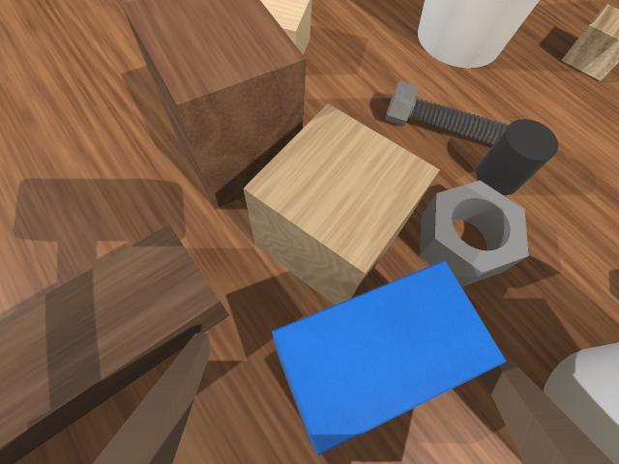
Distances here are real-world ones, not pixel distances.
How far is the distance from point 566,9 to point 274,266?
27.5cm

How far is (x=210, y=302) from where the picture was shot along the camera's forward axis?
13.1 cm

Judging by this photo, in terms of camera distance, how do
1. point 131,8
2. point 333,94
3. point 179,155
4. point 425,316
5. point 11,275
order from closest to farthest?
point 425,316 < point 131,8 < point 11,275 < point 179,155 < point 333,94

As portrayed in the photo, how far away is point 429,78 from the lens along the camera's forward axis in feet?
0.719

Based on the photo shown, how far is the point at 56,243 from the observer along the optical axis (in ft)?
0.534

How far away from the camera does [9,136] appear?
0.609 feet

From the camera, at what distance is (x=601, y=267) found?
0.172m

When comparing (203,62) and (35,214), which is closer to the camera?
(203,62)

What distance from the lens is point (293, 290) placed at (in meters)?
0.159

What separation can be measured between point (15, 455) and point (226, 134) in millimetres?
131

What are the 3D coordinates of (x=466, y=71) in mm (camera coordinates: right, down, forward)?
(96, -98, 224)

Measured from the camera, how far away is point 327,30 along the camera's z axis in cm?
23.3

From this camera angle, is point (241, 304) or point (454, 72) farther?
point (454, 72)

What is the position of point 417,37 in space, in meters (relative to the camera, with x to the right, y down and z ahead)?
(0.069, -0.125, 0.235)

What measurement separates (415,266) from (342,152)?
0.067 meters

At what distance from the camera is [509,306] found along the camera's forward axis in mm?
161

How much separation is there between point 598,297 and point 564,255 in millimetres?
22
